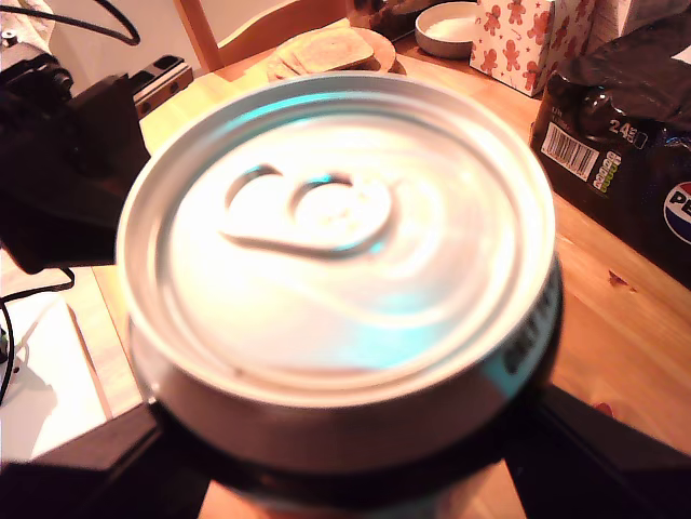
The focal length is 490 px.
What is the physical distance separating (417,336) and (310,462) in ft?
0.082

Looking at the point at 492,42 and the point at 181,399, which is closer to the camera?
the point at 181,399

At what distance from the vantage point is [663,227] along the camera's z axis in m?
0.430

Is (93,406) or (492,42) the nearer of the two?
(93,406)

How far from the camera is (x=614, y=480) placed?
0.078 metres

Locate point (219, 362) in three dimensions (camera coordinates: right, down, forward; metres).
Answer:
(-0.020, 0.015, 0.073)

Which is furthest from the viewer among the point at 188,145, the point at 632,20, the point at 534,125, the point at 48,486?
the point at 632,20

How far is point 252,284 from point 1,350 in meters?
0.458

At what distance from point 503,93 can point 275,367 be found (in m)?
0.662

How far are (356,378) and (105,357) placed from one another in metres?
0.439

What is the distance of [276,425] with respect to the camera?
2.86 inches

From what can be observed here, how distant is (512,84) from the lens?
650mm

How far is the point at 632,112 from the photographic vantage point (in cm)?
41.7

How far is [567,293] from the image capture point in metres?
0.447

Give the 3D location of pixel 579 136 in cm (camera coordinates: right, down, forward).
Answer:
(21.5, -11.9, 46.7)

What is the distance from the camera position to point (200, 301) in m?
0.077

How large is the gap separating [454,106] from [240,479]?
7.6 cm

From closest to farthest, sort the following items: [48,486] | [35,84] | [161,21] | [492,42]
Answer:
[48,486] < [35,84] < [492,42] < [161,21]

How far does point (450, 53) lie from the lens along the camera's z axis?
708mm

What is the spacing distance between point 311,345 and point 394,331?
0.012m

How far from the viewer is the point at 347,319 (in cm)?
7.1

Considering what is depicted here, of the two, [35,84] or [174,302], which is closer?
[174,302]

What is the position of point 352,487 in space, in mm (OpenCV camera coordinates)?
(0, 34, 75)
